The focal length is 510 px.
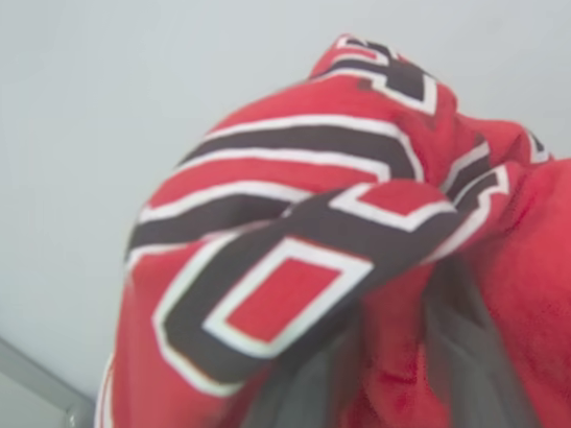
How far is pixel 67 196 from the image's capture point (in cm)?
54.2

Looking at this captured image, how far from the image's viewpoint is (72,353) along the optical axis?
0.694 metres

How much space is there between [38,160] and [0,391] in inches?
11.78

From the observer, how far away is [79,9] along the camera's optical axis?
429 millimetres

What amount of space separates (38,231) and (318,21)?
354 millimetres

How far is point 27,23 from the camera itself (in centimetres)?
44.2

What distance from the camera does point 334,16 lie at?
40.1cm

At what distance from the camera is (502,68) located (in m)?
0.401

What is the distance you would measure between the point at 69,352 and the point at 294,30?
494 millimetres

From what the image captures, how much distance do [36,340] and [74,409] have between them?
0.378 feet

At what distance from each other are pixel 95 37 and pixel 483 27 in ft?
1.001

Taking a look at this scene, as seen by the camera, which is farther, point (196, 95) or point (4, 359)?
point (4, 359)

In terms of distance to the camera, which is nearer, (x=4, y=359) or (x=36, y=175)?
(x=36, y=175)

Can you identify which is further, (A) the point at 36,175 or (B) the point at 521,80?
(A) the point at 36,175

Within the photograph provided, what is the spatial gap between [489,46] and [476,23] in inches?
0.89

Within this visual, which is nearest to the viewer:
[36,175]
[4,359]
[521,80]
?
[521,80]

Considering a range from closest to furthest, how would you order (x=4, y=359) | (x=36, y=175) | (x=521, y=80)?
(x=521, y=80)
(x=36, y=175)
(x=4, y=359)

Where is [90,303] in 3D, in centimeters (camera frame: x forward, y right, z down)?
(63.4, -20.9, 9.9)

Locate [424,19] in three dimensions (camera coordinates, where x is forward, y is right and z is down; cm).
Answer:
(38.9, 10.8, -15.5)

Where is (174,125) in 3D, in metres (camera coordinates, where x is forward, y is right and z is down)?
(0.480, -0.092, -0.077)

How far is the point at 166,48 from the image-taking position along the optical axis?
0.437 m

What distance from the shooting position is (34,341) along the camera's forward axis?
0.687m

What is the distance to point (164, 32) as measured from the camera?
430 millimetres
